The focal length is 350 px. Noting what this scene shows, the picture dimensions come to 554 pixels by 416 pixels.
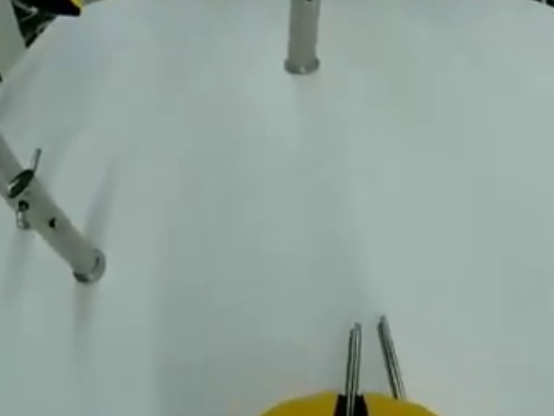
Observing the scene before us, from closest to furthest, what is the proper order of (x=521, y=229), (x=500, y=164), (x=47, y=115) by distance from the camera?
(x=521, y=229), (x=500, y=164), (x=47, y=115)

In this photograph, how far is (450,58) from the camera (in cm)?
26.0

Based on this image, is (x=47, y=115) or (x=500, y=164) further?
(x=47, y=115)

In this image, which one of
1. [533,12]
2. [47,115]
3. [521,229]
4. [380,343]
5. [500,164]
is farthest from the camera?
[533,12]

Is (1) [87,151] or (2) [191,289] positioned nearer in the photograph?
(2) [191,289]

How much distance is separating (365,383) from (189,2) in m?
0.415

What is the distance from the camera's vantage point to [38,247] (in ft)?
0.527

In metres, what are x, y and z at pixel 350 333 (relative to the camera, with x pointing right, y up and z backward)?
(0.028, -0.049, -0.128)

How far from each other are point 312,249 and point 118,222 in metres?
0.099

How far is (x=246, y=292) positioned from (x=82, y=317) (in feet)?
0.260

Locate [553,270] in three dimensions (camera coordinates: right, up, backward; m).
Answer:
(0.141, -0.030, -0.137)

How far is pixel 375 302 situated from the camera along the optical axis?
0.136 metres

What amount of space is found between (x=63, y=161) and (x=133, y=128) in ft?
0.174

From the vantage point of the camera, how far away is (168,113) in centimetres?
21.8

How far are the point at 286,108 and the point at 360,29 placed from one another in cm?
14.6

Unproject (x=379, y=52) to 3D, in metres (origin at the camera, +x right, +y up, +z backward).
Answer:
(0.079, 0.131, -0.261)

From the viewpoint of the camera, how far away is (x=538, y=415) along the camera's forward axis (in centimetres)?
9.6

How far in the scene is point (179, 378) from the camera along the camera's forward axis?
0.397 feet

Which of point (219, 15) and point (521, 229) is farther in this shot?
point (219, 15)

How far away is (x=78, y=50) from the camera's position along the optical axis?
30.8cm

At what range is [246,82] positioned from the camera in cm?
23.5

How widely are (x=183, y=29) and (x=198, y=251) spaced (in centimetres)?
25.2

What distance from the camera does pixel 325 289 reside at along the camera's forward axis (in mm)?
141
